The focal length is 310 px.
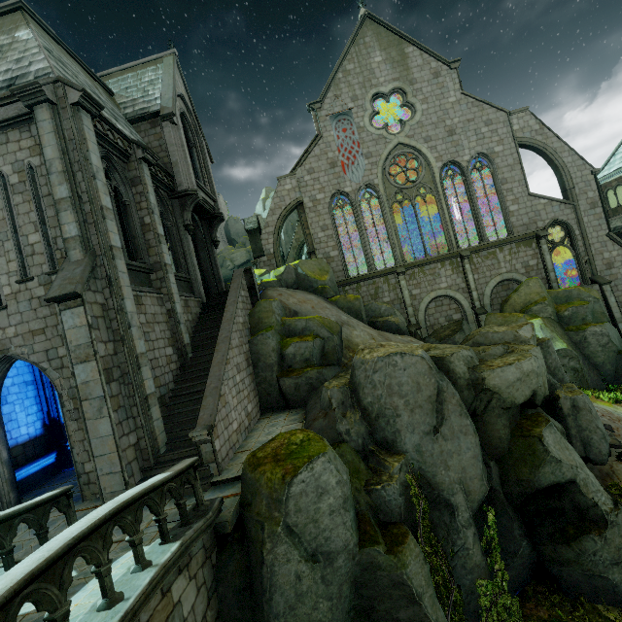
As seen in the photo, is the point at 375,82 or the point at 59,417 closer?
the point at 59,417

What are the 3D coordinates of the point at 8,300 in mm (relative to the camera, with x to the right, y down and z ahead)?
(-9605, -324, 9867)

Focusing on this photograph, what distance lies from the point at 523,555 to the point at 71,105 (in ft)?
63.0

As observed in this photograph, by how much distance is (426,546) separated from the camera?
26.3 ft

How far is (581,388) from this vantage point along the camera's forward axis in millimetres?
16969

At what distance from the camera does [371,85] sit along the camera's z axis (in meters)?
24.5

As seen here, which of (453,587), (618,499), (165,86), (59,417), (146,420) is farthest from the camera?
(165,86)

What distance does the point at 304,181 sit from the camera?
977 inches

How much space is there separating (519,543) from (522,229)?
21.8 m

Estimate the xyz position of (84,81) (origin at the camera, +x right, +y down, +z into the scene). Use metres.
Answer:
(-9.78, -9.90, 13.40)

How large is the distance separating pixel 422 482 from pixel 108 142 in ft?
51.8

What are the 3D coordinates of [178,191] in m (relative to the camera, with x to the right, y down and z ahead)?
(-6.85, -6.15, 16.06)

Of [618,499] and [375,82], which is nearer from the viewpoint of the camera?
[618,499]

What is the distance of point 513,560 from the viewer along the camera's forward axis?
9141mm

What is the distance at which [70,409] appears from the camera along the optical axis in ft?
31.9

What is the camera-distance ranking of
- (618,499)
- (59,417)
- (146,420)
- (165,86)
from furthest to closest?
(165,86) → (59,417) → (618,499) → (146,420)

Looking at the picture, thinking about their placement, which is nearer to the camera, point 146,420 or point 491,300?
point 146,420

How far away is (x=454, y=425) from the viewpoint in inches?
362

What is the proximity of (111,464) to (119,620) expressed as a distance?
5533 millimetres

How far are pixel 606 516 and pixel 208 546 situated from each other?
1063 cm

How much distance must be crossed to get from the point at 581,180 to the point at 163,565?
32193 mm

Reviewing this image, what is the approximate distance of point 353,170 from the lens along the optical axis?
24531 mm

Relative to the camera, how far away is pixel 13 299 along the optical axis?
9.85 meters
